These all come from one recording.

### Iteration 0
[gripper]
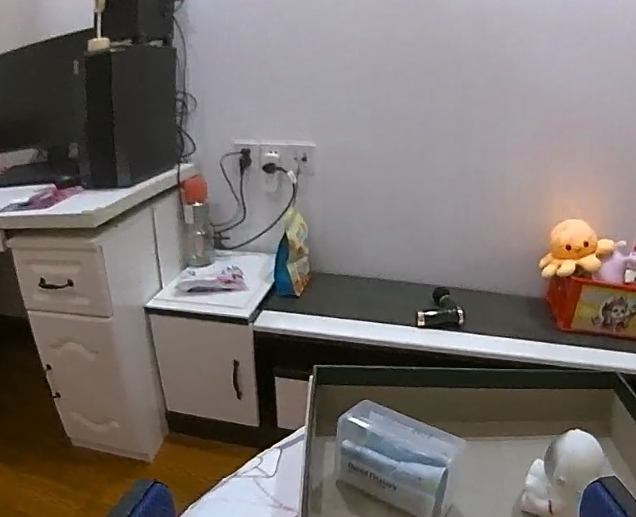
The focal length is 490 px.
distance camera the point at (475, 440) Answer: 1.2ft.

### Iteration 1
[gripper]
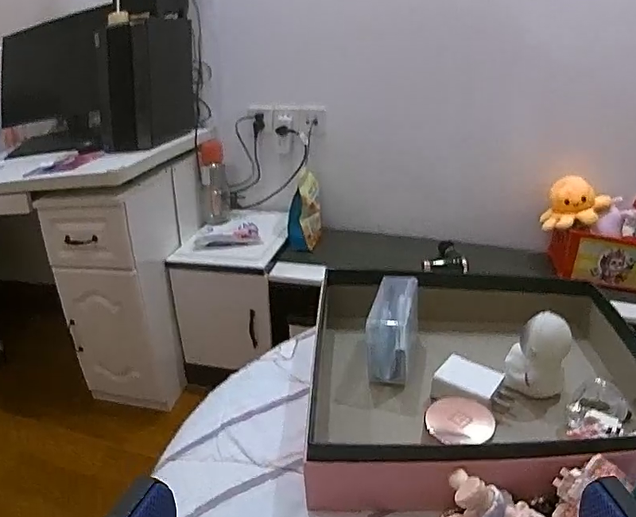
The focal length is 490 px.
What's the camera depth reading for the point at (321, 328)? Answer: 1.3ft.
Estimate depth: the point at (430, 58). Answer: 4.3ft.
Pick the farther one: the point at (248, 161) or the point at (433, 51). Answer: The point at (248, 161).
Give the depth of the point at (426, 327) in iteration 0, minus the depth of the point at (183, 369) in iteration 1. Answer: -0.9ft.

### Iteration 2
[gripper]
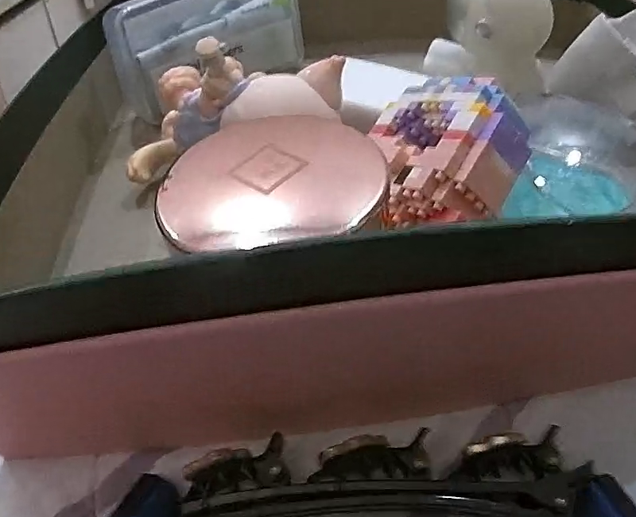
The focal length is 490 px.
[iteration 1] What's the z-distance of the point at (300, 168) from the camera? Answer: 5.0ft.
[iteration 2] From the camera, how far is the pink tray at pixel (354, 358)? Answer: 0.3ft.
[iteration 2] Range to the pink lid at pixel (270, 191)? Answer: 0.3ft.
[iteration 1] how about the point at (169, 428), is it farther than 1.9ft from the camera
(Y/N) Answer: Y.
